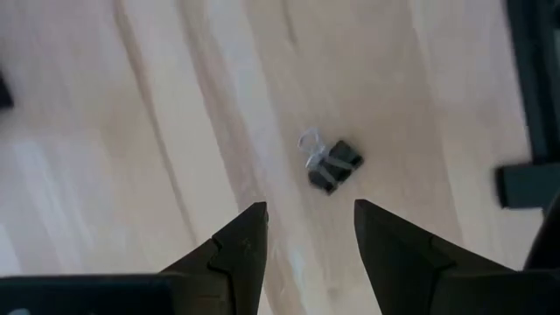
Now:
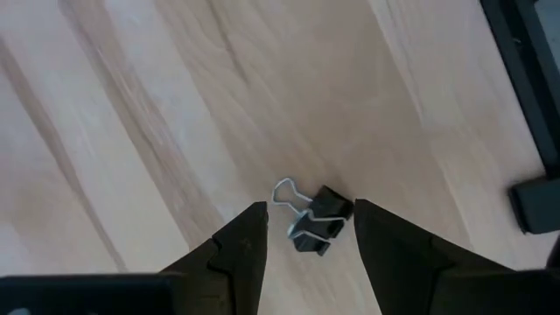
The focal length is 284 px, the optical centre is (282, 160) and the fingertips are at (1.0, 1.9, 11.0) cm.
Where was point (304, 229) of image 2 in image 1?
[320, 166]
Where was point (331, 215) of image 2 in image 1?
[343, 161]
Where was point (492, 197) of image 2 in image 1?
[481, 175]
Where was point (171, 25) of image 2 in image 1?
out of view
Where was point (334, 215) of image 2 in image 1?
[346, 162]
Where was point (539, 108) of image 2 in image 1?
[539, 104]
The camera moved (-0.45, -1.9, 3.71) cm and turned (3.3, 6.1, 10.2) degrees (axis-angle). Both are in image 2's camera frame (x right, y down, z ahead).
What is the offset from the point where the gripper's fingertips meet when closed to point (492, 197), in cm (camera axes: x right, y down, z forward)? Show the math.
Match in image 1: (481, 175)
Lens distortion: small
Without the rotation = (481, 175) rotated by (-3.3, -6.1, -10.2) degrees = (440, 159)
Shift in x = 440 - 492 = -52 px
Pixels from centre = 440 - 282 = 158 px
Depth = (focal length * move right - pixels from centre * move ahead) / shift = (284 * (-0.45) - 158 * 3.71) / (-52) = (-127.8 - 586.18) / (-52) = -713.98 / (-52) = 13.7 cm
Right of the camera: about 10.3 cm
Down from the camera: about 1.8 cm
Offset = (right, down, depth) - fingertips = (10.3, 1.8, 13.7) - (1.0, 1.9, 11.0) = (9.3, -0.1, 2.7) cm
Between the fingers? no
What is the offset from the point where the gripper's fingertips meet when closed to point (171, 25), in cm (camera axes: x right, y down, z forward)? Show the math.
Match in image 1: out of view, so can't triangulate
Depth: about 14.1 cm
Right of the camera = (x - centre x) * depth / focal length = (171 - 282) * 14.1 / 284 = -5.5 cm
Down from the camera = (y - centre y) * depth / focal length = (25 - 160) * 14.1 / 284 = -6.7 cm
Offset = (right, down, depth) - fingertips = (-5.5, -6.7, 14.1) - (1.0, 1.9, 11.0) = (-6.5, -8.6, 3.1) cm
Between the fingers? no
